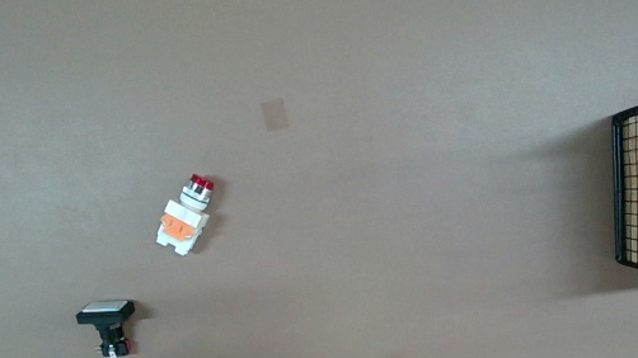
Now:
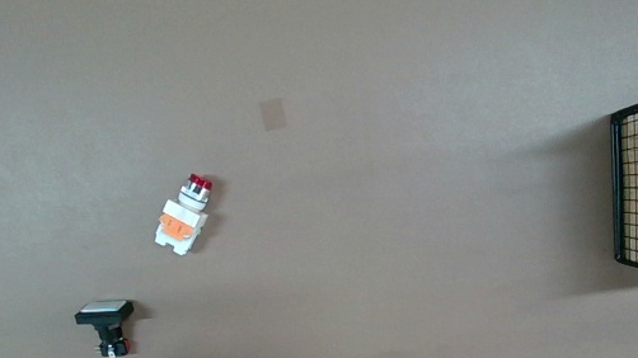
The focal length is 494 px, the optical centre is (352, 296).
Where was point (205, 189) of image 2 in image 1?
[206, 189]
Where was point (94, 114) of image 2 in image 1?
[96, 115]
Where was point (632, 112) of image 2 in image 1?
[633, 113]
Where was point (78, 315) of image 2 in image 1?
[79, 315]
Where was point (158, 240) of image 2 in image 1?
[159, 240]
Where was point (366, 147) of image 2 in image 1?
[368, 148]
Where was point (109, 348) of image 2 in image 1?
[110, 348]
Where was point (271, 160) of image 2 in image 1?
[272, 161]
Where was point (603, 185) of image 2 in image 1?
[604, 187]
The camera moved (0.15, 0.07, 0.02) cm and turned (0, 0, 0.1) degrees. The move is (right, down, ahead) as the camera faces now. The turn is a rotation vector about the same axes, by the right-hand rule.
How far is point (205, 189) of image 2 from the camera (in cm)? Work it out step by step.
In image 1: (206, 189)
Lens distortion: small
With the camera's turn undone = (206, 189) rotated by (0, 0, -0.1) degrees = (206, 189)
Disparity in x = 206 - 205 = 1 px, too small to triangulate
Estimated depth ≈ 50.5 cm
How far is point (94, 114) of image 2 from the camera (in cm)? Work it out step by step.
In image 1: (96, 115)
Lens distortion: small
With the camera's turn undone = (96, 115) rotated by (0, 0, -0.1) degrees = (96, 115)
Disparity in x = 96 - 94 = 2 px, too small to triangulate
Estimated depth ≈ 51.5 cm
